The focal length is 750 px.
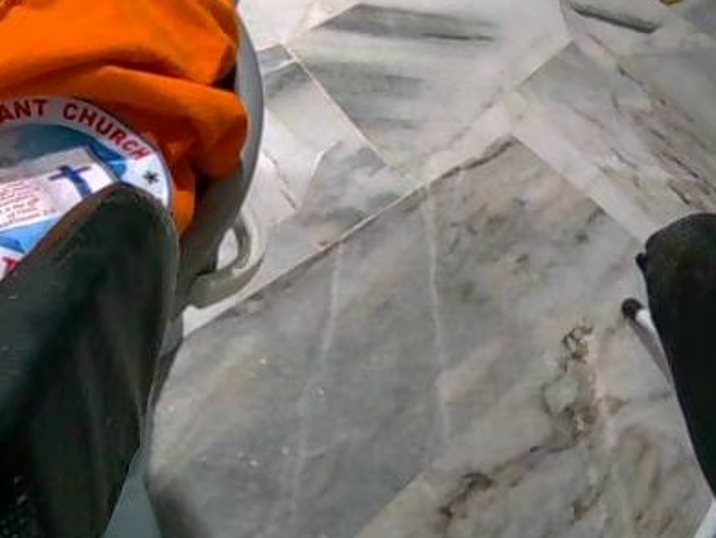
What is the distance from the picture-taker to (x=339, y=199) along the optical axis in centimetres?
105.6

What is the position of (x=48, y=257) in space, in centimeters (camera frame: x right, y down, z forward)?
(-3.1, -0.1, 7.5)

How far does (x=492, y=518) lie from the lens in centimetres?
87.8

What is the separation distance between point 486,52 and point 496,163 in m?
0.254

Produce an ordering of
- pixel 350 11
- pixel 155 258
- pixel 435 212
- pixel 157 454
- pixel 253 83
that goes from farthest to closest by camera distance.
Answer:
1. pixel 350 11
2. pixel 435 212
3. pixel 157 454
4. pixel 253 83
5. pixel 155 258

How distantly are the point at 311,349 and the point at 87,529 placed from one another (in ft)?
2.800

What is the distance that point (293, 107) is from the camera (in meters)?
1.123

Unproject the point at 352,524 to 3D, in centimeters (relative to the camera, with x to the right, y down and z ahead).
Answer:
(-0.7, 27.8, 82.8)

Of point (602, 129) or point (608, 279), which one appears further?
point (602, 129)

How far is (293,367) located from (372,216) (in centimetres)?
26.6

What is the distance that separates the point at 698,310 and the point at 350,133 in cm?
106.2

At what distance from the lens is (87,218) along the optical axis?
0.274 ft

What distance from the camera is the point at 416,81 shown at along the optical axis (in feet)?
4.014

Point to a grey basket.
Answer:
(245, 148)

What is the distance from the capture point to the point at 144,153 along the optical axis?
0.257 m

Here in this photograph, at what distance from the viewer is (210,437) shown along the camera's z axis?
83.4cm

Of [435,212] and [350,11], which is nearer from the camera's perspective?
[435,212]

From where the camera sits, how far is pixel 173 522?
0.779m
